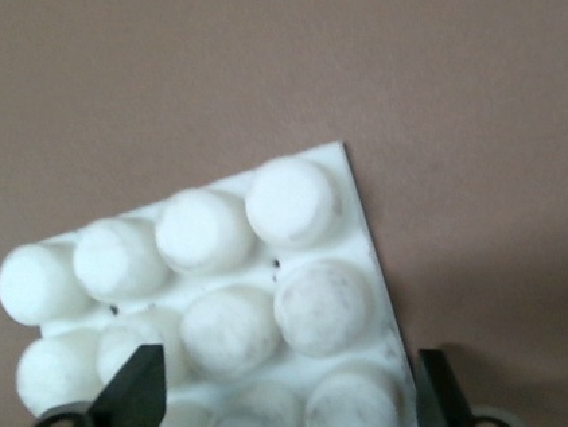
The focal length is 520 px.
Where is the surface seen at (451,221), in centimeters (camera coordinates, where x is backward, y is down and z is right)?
(-15.7, 0.2, 5.1)

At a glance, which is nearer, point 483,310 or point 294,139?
point 483,310

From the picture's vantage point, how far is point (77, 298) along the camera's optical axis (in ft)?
0.618

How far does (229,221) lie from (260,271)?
2.0cm

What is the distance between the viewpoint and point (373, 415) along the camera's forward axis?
0.503ft

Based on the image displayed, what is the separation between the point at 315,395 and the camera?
162mm

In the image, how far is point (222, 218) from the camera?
167 mm

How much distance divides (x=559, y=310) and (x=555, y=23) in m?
0.085

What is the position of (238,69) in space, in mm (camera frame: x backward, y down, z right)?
(-183, -51, -16)

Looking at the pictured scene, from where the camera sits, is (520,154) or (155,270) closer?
(520,154)

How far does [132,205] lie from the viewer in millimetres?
199

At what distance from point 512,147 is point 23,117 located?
188mm

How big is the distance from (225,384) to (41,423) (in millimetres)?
66

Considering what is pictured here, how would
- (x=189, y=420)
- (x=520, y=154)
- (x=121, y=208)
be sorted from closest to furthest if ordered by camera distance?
(x=520, y=154) < (x=189, y=420) < (x=121, y=208)

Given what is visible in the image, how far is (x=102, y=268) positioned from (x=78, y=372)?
0.115ft

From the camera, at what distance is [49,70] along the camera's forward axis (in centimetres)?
21.4

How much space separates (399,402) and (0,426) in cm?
16.0

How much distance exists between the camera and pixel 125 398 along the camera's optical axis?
0.131 meters

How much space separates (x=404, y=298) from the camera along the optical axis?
162 millimetres

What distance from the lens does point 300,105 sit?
0.175 meters

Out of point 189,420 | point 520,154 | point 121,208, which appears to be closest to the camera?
point 520,154

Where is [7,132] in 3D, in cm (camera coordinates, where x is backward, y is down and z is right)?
(-22.1, -3.4, -11.3)
